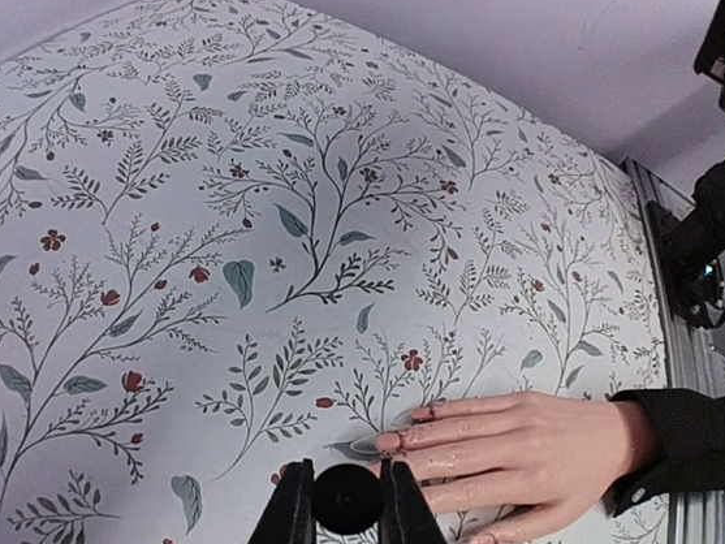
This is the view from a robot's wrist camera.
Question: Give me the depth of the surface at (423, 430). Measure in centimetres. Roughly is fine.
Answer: Depth: 22 centimetres.

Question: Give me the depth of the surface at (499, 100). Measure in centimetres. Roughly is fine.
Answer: Depth: 54 centimetres.

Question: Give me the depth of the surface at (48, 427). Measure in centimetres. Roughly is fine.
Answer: Depth: 17 centimetres.

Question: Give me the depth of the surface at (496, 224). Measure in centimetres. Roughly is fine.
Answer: Depth: 37 centimetres.

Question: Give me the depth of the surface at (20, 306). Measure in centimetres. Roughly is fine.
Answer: Depth: 20 centimetres.

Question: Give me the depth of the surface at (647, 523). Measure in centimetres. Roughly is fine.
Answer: Depth: 24 centimetres.

